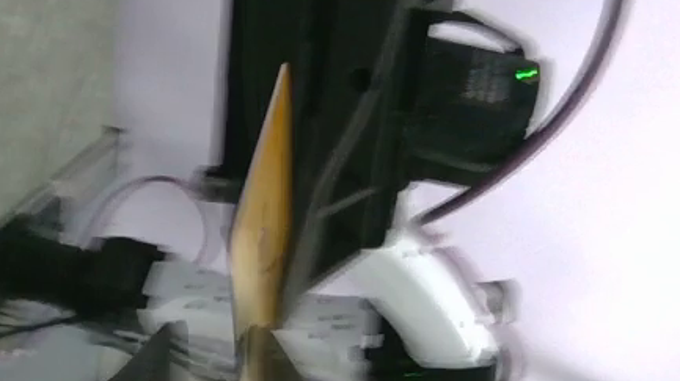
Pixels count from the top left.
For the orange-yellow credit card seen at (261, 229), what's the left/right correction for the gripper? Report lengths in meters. My estimate is 0.011 m right.
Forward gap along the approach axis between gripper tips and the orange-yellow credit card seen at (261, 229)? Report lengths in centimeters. About 4.1 cm, forward only.
